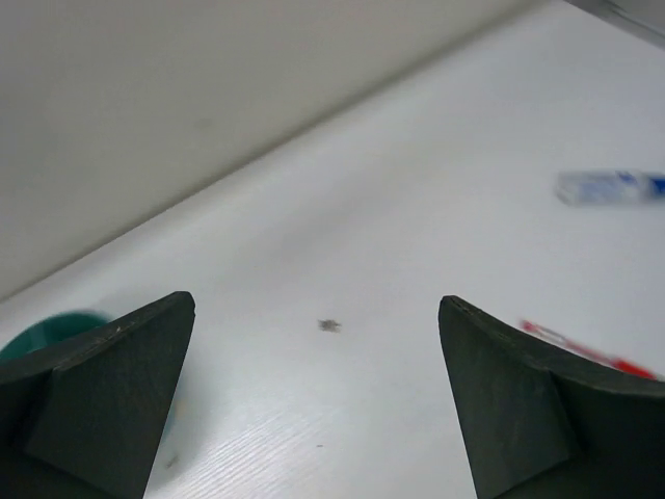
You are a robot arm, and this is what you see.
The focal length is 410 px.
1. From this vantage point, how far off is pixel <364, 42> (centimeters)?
Roughly 50.7 centimeters from the viewpoint.
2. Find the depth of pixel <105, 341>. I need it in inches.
The depth is 3.8 inches.
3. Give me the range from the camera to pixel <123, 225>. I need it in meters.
0.516 meters.
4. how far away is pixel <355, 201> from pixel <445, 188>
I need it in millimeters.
That's roughly 114 millimeters.
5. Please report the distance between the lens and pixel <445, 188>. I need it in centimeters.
The depth is 51.3 centimeters.
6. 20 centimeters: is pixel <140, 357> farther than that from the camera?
No.
